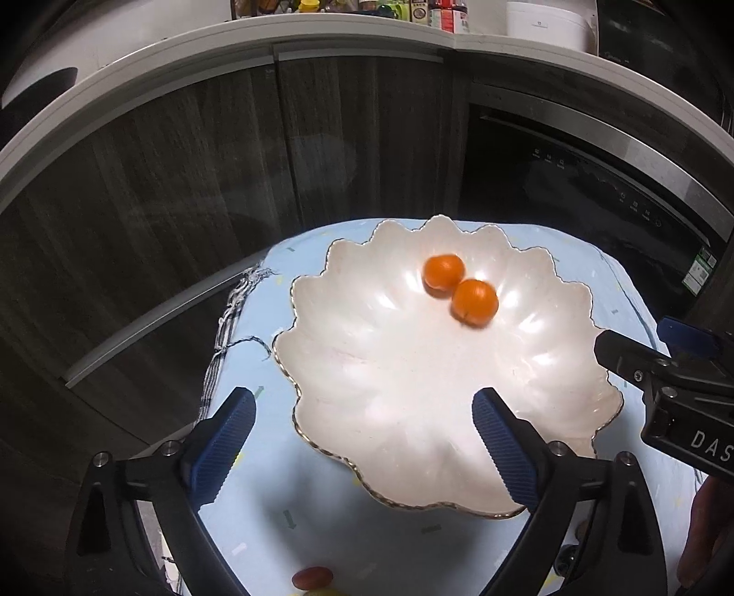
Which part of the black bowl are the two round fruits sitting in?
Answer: The bowl is white, not black, and the fruits are towards its far side.
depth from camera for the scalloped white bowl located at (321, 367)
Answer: 8.6 inches
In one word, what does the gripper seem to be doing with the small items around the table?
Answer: Gathering
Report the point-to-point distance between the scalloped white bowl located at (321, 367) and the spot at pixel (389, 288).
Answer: 4.6 inches
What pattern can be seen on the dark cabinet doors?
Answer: Streaky wood grain
